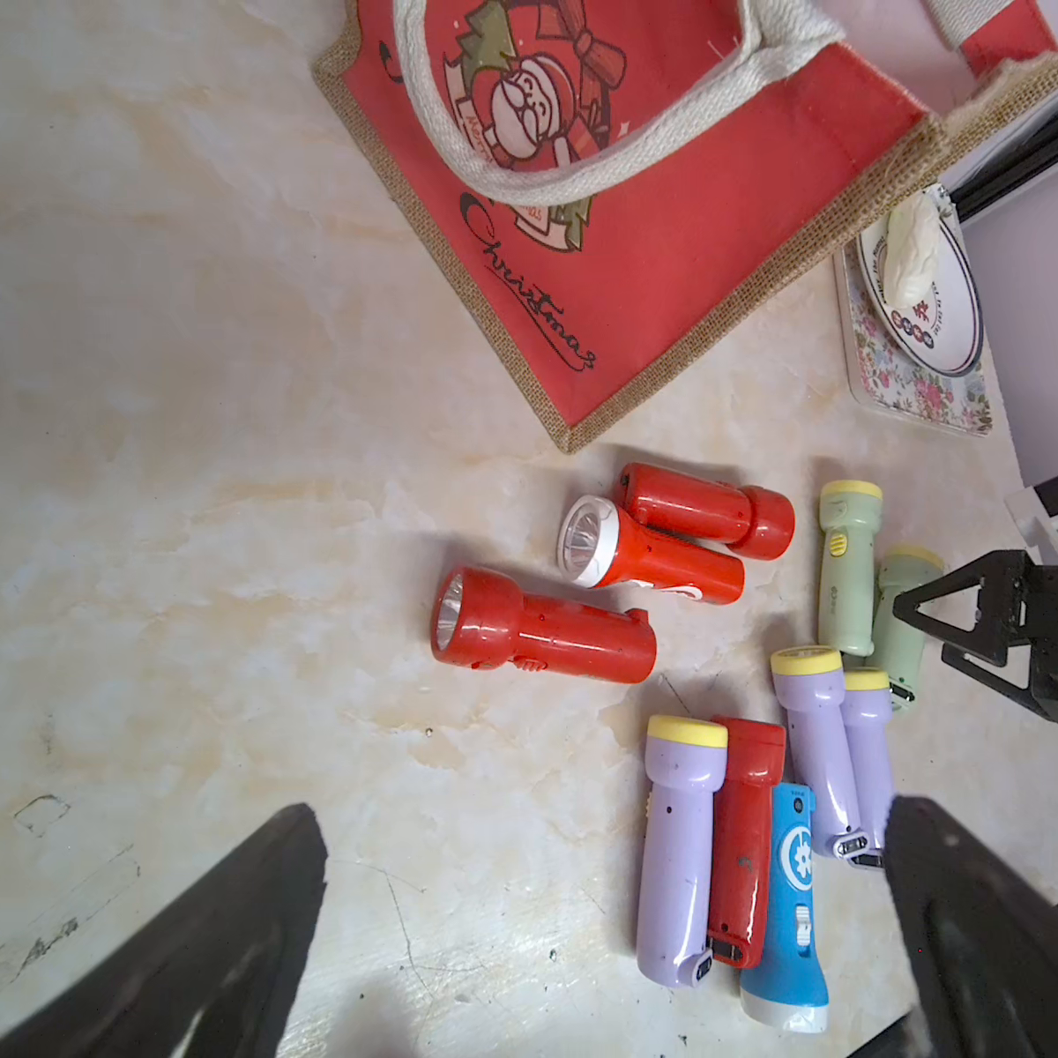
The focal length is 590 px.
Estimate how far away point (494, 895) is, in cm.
29.4
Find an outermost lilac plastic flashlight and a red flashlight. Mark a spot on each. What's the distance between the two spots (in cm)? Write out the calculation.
Outermost lilac plastic flashlight: at (683, 743), depth ≈ 32.2 cm
Red flashlight: at (495, 626), depth ≈ 27.7 cm
Offset across the image ≈ 11.7 cm
Depth offset = 32.2 − 27.7 = 4.5 cm
Distance = √(offset across the image² + depth offset²) = √(11.7² + 4.5²) = 12.5 cm
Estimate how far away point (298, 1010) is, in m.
0.245
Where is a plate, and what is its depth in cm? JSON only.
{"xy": [936, 328], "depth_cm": 62.2}
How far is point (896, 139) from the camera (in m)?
0.176
